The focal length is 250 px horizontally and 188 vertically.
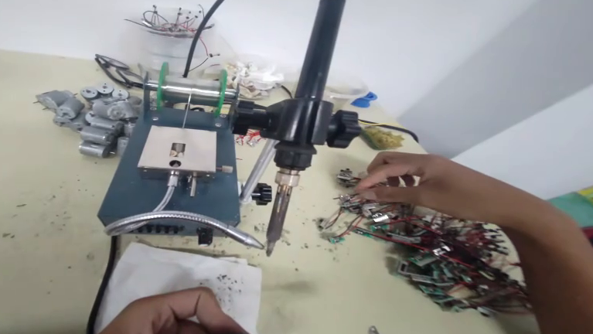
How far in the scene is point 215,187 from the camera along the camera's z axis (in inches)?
8.73

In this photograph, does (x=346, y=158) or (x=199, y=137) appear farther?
(x=346, y=158)

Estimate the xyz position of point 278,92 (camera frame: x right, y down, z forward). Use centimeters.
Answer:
(-3.4, -19.6, 49.9)

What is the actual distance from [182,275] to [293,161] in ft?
0.588

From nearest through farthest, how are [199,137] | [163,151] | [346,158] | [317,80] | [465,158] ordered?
[317,80] → [163,151] → [199,137] → [346,158] → [465,158]

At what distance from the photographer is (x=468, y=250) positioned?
0.346 meters

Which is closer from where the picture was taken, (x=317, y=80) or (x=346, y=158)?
(x=317, y=80)

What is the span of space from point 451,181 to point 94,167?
14.77 inches

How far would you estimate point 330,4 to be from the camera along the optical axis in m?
0.129

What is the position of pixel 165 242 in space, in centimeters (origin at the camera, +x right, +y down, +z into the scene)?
(-12.6, 10.0, 23.7)

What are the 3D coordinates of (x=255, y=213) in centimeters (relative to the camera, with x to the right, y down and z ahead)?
(-4.6, 7.1, 29.7)

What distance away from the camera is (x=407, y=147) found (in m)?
0.497

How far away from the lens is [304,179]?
14.42 inches

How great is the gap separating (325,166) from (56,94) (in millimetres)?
397

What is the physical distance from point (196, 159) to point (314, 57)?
13.6 centimetres

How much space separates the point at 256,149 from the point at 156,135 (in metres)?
0.186

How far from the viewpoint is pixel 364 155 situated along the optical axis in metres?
0.455

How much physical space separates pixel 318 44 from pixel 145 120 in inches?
8.15

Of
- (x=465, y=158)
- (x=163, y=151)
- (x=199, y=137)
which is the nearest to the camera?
(x=163, y=151)

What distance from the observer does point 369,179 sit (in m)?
0.338

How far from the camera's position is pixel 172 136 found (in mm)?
211

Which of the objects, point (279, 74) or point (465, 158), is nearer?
point (279, 74)

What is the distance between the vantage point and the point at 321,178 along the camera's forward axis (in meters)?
0.378
